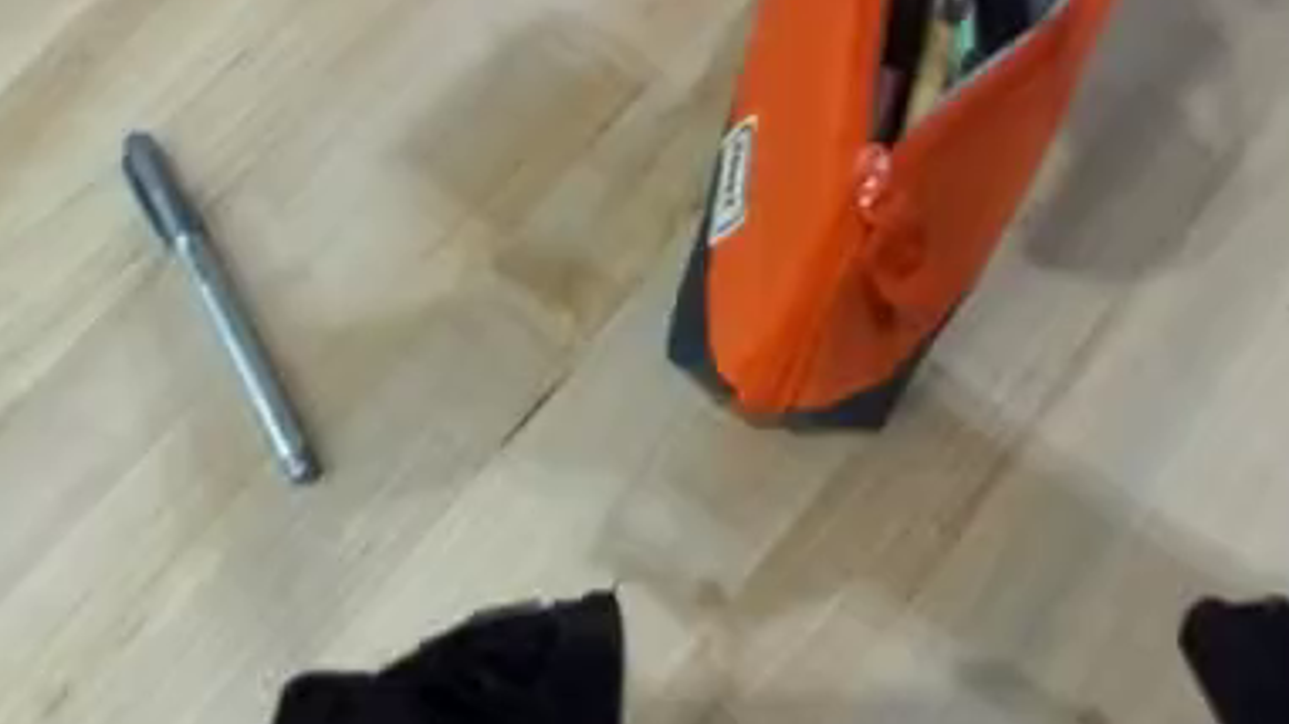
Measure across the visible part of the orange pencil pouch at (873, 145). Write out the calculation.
Real size ≈ 9.3 cm
Edge pixels: (733, 108), (1027, 187)
Size in the image = √((1027 − 733)² + (187 − 108)²) = 304 px
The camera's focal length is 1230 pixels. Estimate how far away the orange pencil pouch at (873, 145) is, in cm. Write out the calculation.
Depth = focal length × real size ÷ size in the image = 1230 × 9.3 ÷ 304 = 37.6 cm
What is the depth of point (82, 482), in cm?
40.4
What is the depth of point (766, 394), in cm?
37.1
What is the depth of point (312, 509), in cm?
40.2
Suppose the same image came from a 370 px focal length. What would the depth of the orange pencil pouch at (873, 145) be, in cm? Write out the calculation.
Depth = focal length × real size ÷ size in the image = 370 × 9.3 ÷ 304 = 11.3 cm
